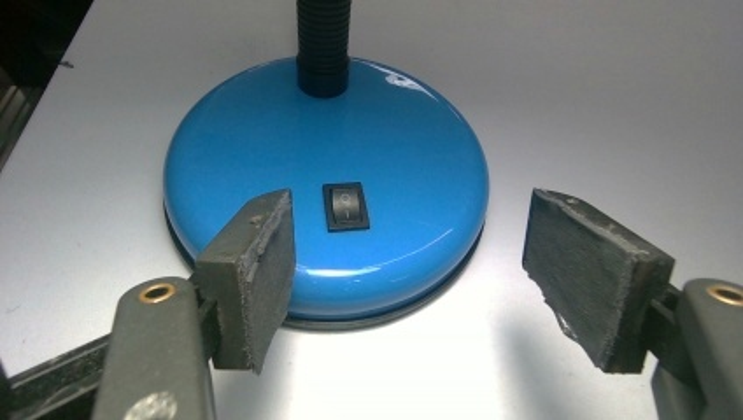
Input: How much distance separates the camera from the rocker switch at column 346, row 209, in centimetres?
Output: 13.9 cm
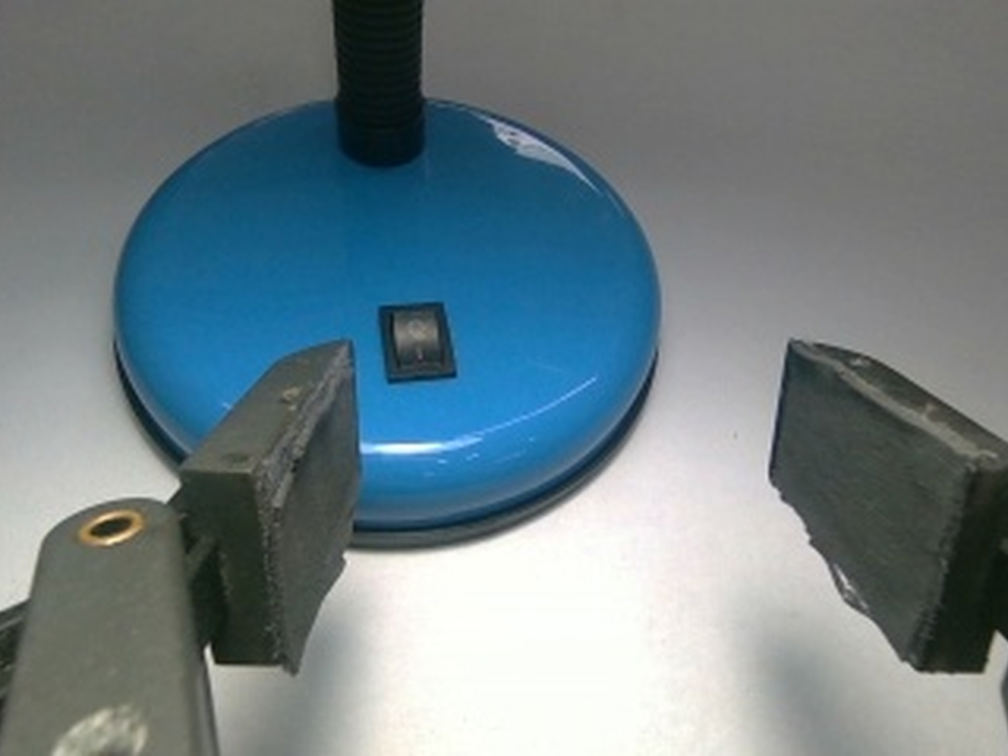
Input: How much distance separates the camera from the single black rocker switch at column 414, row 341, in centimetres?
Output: 15.1 cm
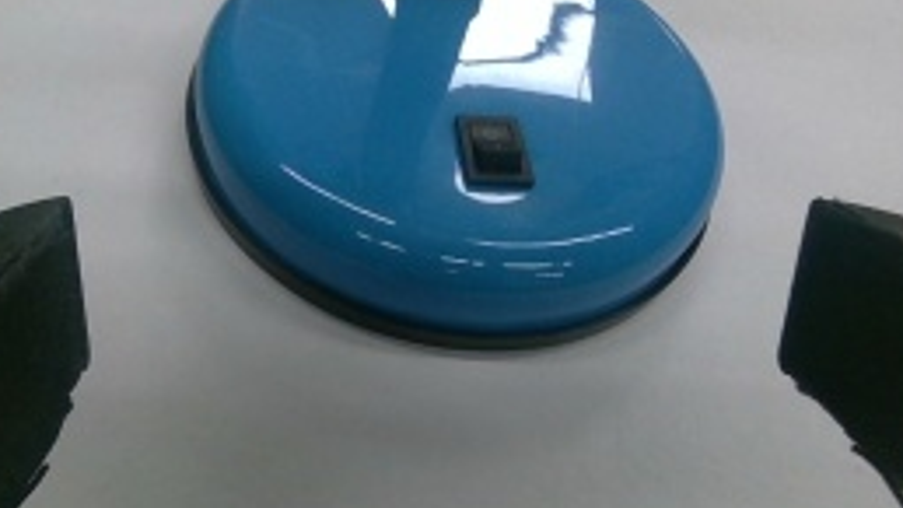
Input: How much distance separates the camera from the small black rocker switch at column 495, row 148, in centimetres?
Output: 17.3 cm
